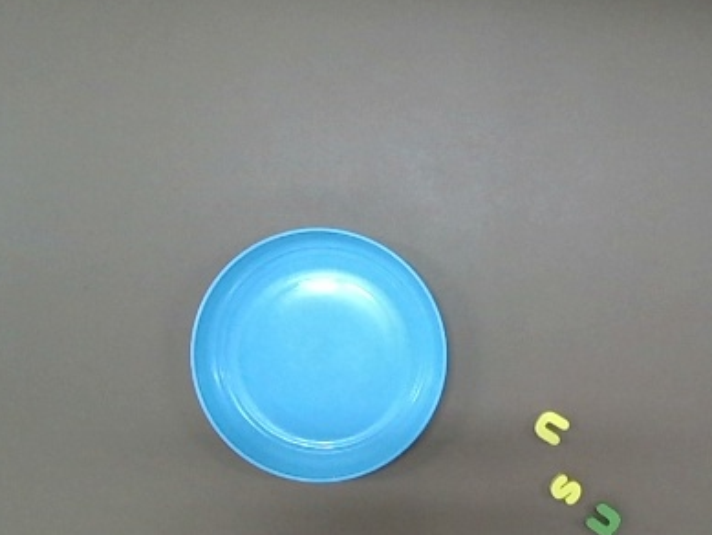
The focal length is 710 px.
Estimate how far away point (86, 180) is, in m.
0.564
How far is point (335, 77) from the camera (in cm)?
56.6
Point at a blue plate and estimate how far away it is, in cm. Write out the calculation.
Pixel: (319, 354)
Edges: (191, 356), (447, 356)
Size in pixels = 447 - 191 = 256 px
True size ≈ 19.9 cm
Distance = focal length × true size / size in pixels = 710 × 19.9 / 256 = 55.2 cm
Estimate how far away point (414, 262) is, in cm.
57.3
